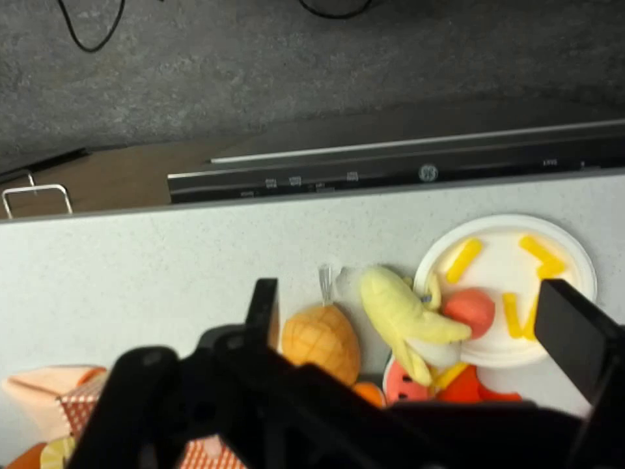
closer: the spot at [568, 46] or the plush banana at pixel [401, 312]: the plush banana at pixel [401, 312]
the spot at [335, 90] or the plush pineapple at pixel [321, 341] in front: the plush pineapple at pixel [321, 341]
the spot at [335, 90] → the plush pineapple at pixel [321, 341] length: 95.0cm
